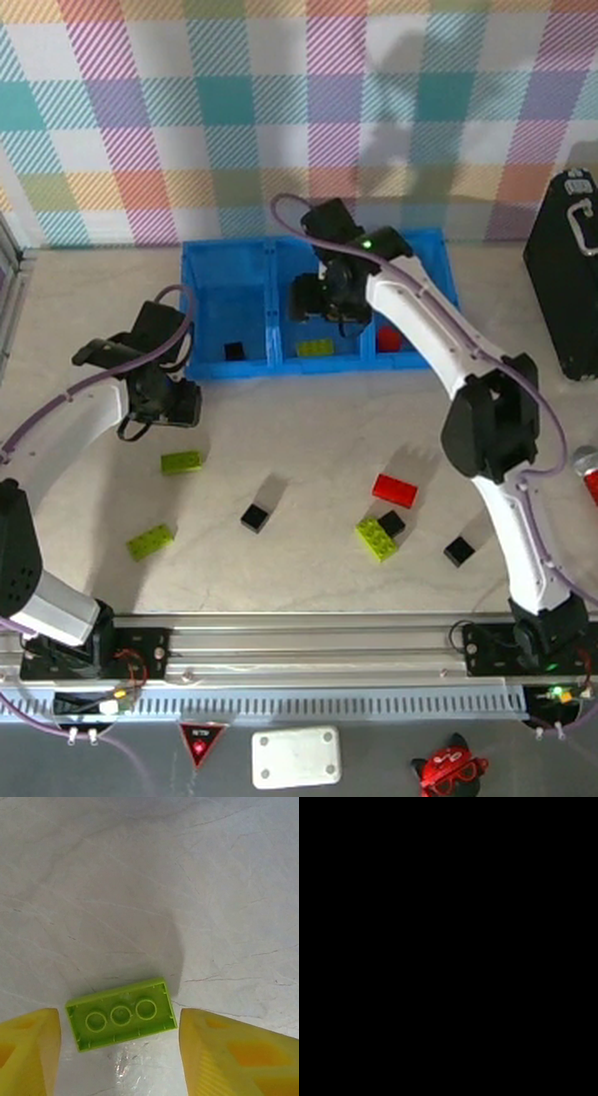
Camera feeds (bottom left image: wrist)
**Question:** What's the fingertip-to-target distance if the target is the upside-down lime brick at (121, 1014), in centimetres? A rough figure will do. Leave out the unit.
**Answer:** 10

